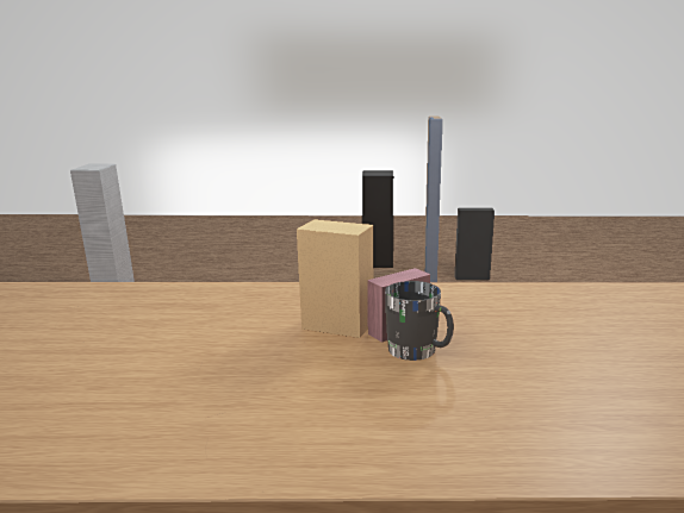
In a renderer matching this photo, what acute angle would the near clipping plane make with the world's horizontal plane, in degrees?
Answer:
72
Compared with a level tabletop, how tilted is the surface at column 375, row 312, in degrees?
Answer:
90
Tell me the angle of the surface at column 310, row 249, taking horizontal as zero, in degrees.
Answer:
90
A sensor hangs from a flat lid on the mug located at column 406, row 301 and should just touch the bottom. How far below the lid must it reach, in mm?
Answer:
96
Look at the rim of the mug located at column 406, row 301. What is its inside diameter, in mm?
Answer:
80
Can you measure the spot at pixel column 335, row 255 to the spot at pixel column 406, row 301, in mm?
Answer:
150
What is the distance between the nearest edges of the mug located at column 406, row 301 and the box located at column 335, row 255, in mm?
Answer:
50
